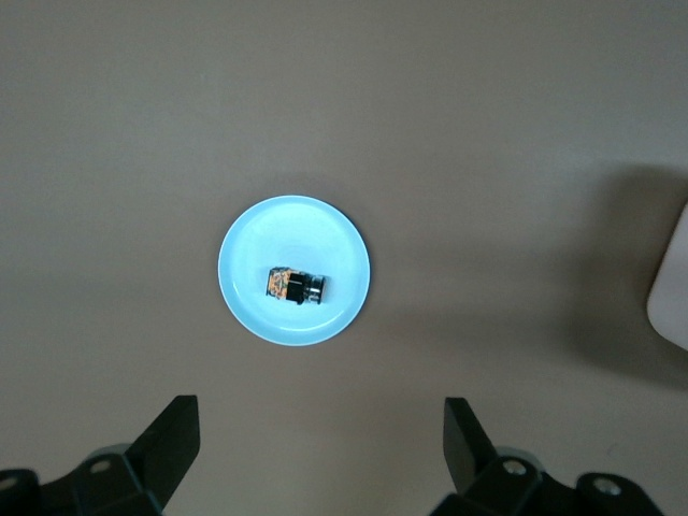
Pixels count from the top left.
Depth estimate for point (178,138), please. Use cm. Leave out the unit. 50.5
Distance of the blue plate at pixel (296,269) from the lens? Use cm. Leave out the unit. 52.1
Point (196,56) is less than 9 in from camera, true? nope
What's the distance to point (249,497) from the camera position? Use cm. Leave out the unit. 57.7
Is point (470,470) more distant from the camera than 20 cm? nope
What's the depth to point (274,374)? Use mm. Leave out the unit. 548
